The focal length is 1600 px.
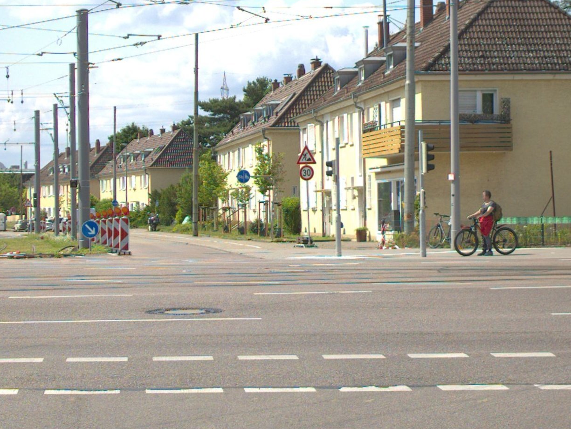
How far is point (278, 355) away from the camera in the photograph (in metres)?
13.4

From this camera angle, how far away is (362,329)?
1546 centimetres

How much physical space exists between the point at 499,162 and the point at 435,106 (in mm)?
3157

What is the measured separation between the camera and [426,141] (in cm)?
5413

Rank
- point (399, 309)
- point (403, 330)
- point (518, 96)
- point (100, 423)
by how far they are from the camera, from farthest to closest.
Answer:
point (518, 96), point (399, 309), point (403, 330), point (100, 423)

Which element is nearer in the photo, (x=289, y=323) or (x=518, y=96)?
(x=289, y=323)

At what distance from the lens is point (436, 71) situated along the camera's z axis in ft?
193

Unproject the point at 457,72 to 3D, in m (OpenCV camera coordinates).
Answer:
(6.34, -5.21, 58.98)

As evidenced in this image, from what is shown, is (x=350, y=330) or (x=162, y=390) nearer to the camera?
(x=162, y=390)

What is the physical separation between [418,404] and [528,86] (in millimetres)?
49955

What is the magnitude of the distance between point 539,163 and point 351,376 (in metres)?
48.7

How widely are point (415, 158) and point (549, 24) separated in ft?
23.7

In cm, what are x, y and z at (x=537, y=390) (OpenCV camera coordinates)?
(180, 125, 1148)

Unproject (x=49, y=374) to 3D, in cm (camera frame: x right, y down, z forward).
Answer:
(-184, 123, 1240)

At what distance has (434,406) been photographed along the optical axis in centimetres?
1078

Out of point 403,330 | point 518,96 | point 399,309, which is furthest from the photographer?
point 518,96

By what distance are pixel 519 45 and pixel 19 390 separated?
50695 mm

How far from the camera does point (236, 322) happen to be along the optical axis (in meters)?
16.1

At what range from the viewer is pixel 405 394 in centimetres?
1129

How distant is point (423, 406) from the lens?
10889 mm

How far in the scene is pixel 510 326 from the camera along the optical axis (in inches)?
614

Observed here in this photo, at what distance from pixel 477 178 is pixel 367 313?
4307cm

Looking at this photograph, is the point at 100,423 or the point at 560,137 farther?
the point at 560,137
